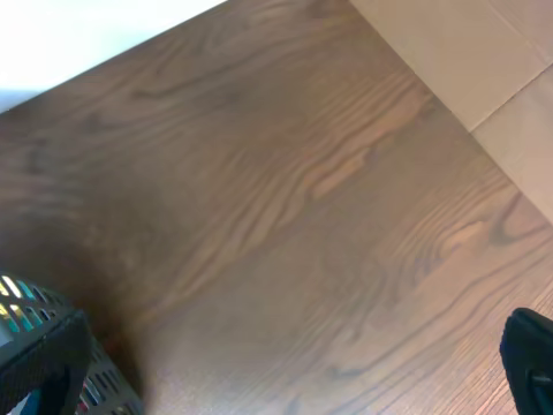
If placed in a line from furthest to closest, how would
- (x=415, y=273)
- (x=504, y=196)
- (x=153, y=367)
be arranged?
1. (x=504, y=196)
2. (x=415, y=273)
3. (x=153, y=367)

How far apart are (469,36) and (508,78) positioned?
0.078 metres

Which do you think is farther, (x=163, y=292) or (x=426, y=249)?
(x=426, y=249)

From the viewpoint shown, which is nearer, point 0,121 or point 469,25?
point 469,25

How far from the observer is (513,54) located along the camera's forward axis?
17.66 inches

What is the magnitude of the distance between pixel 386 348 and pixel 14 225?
0.504m

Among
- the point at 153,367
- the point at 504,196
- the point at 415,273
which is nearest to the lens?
the point at 153,367

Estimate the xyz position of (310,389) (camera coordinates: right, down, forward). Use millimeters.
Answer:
(43, 227, 465)

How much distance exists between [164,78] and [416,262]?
456 millimetres

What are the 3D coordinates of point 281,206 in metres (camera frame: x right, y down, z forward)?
(0.008, -0.001, 0.525)

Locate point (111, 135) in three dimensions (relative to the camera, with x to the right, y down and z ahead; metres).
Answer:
(-0.229, -0.100, 0.534)

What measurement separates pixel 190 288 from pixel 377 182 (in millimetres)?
301

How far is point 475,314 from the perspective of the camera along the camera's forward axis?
0.506 m

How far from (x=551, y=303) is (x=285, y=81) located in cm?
51.8

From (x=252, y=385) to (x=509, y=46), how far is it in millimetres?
529

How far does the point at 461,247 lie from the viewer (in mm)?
530

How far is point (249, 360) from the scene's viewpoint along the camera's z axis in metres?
0.469

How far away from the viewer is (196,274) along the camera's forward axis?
1.614ft

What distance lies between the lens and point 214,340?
1.550 ft

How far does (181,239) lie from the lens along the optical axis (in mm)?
503

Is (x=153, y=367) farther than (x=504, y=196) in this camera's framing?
No

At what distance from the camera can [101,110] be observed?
54.4 cm

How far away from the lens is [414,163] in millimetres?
560
